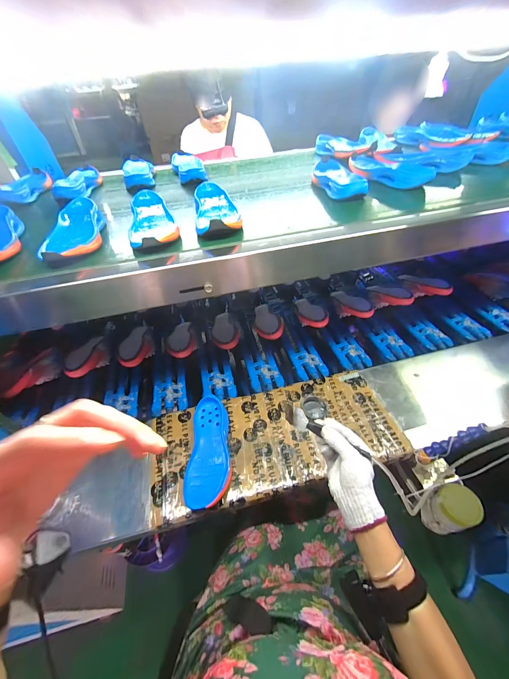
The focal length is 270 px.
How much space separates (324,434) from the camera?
46.6 centimetres

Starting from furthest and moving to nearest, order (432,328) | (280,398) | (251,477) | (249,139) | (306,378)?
(249,139), (432,328), (306,378), (280,398), (251,477)

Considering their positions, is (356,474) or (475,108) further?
(475,108)

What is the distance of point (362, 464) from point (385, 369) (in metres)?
0.40

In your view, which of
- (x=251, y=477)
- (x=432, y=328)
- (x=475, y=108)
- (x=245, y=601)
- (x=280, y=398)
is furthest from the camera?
(x=475, y=108)

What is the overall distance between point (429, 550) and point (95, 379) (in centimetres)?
134.5

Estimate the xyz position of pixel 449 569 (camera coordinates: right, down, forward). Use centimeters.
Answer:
(69.6, 81.9, 96.3)

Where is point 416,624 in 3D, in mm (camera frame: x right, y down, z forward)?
(204, 359, 340)

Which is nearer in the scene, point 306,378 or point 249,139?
point 306,378

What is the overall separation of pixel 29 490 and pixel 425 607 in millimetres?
476

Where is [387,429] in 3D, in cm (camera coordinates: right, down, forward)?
(31.0, 21.0, 63.0)

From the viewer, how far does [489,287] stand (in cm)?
101.2

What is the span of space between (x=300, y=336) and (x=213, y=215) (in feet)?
1.57

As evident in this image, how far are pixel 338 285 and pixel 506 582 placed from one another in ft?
3.62

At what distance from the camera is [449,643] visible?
328 mm

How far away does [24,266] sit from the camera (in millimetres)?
523

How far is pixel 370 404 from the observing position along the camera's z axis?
67.7cm

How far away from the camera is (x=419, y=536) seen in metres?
1.04

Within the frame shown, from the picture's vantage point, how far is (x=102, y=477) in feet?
2.16

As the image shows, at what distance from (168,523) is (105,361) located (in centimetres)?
49.5

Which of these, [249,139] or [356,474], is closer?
[356,474]

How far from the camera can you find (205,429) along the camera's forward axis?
0.63 metres

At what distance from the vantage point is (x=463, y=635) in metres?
0.91
